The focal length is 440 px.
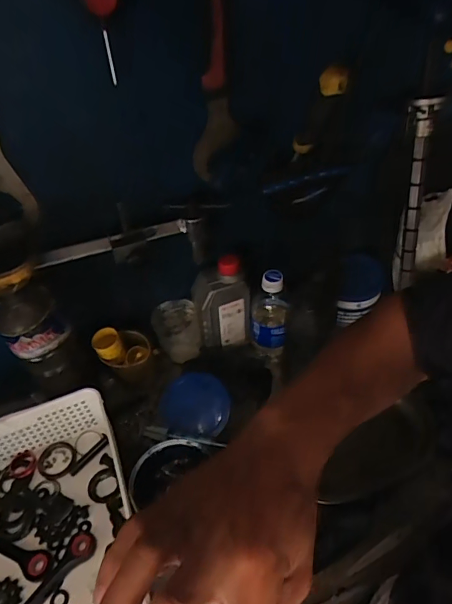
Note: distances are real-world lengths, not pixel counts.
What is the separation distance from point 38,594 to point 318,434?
39.5cm

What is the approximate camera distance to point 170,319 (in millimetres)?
721

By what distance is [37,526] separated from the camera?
1.780ft

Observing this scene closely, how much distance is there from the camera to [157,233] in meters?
0.580

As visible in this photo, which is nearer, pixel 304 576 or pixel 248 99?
pixel 304 576

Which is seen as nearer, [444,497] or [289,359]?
[444,497]

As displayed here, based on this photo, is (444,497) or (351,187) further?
(351,187)

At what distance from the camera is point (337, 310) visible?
719mm

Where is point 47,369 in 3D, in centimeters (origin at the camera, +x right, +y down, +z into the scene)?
(-23.4, 8.8, 58.1)

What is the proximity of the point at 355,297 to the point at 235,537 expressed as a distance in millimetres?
510

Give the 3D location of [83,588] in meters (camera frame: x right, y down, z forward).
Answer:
(-0.157, 0.315, 0.490)

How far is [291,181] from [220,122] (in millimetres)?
114

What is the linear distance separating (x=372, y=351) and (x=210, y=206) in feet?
0.965

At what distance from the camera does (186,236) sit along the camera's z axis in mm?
591

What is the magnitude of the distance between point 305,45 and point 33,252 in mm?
360

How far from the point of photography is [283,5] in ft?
1.007

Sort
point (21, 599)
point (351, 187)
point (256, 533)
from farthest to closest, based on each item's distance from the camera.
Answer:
point (351, 187), point (21, 599), point (256, 533)

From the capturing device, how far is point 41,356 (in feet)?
1.794

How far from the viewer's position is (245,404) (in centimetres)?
67.6

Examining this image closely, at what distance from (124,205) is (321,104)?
0.899 feet

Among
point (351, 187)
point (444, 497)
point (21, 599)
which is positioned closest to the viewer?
point (21, 599)

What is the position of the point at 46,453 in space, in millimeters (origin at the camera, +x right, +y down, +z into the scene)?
(-252, 211, 623)

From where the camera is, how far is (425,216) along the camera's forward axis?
707 mm
